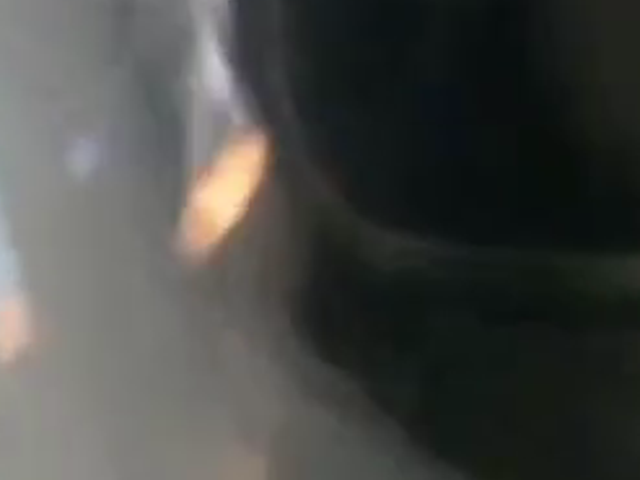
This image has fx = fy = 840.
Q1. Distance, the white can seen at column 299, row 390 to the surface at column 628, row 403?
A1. roughly 0.7 in

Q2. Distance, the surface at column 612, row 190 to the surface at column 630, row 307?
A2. roughly 0.3 in

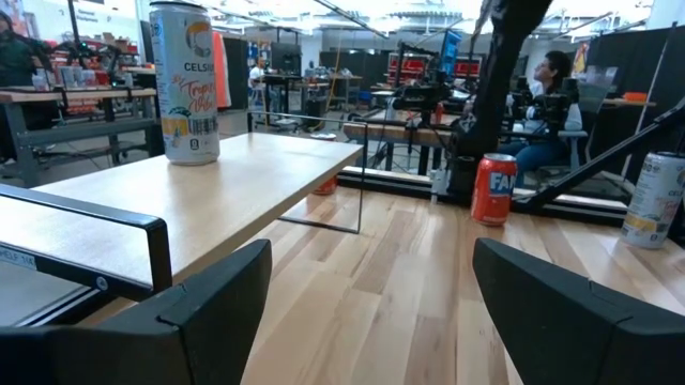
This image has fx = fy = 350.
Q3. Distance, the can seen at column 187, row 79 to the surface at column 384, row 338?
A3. roughly 12.6 in

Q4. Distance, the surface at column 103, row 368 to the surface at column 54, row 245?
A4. roughly 8.1 in

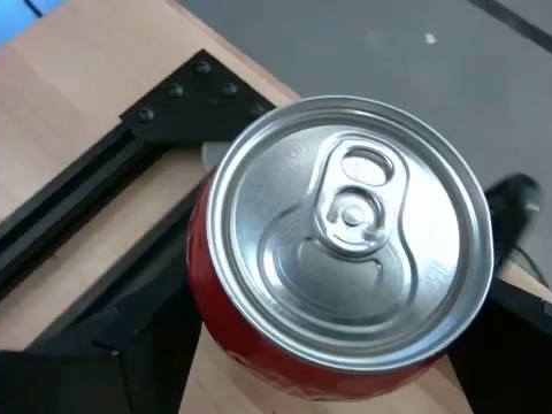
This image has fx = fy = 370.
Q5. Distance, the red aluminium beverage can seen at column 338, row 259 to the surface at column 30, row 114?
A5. roughly 8.8 in

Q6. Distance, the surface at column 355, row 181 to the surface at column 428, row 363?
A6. roughly 1.4 in

